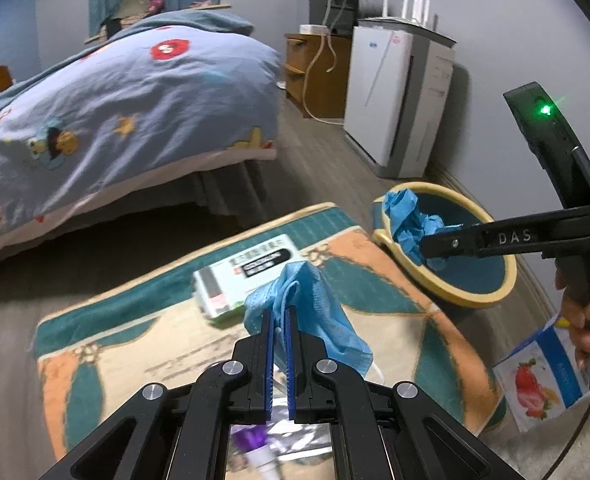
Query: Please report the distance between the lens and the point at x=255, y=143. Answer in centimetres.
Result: roughly 40.4 centimetres
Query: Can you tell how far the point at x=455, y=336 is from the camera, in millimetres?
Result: roughly 261 millimetres
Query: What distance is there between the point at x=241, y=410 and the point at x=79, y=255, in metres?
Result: roughly 0.841 metres
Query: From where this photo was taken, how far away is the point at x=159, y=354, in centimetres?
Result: roughly 23.7 centimetres
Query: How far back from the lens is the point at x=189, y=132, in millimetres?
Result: roughly 374 millimetres
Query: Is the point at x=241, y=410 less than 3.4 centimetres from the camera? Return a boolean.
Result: false
